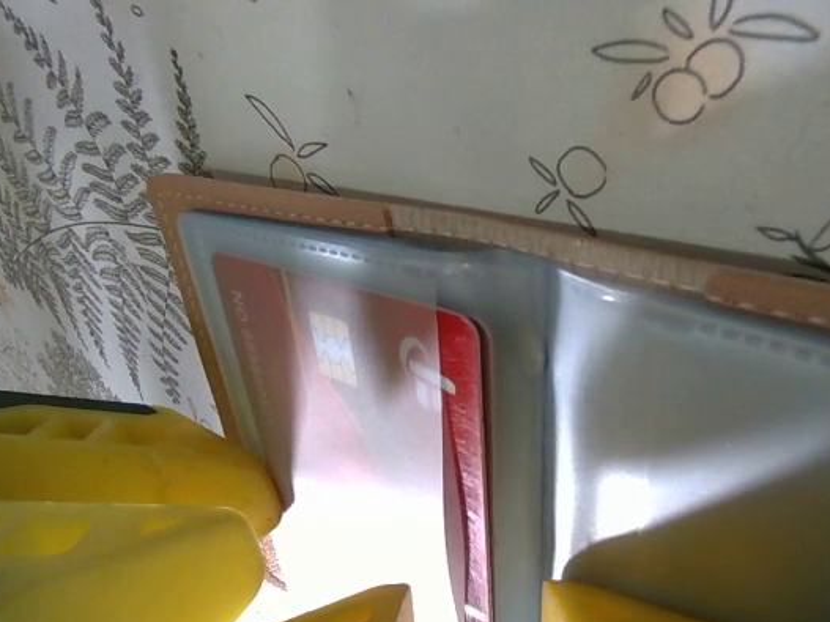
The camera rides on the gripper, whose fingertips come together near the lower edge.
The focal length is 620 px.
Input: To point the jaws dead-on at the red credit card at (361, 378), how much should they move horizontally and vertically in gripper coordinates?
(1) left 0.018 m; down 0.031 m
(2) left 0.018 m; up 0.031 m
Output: (2) left 0.018 m; up 0.031 m
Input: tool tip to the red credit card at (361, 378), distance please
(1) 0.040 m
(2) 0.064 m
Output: (1) 0.040 m
